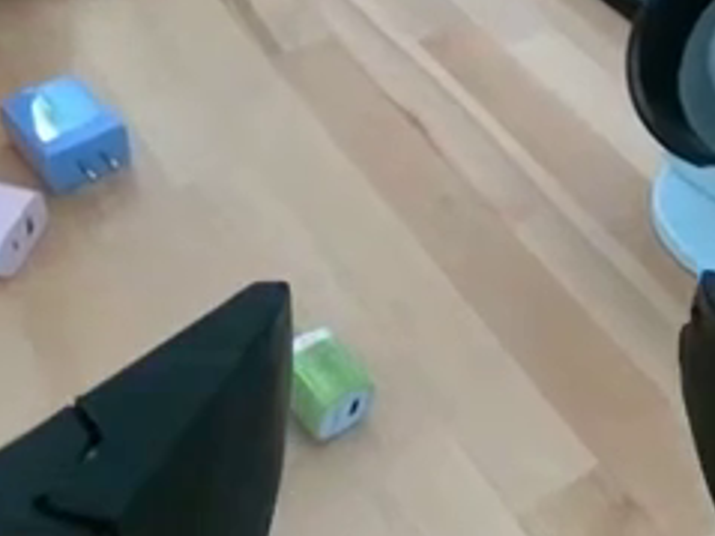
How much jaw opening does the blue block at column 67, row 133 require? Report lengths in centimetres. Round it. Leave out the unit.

5

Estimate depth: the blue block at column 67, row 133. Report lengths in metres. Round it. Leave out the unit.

0.50

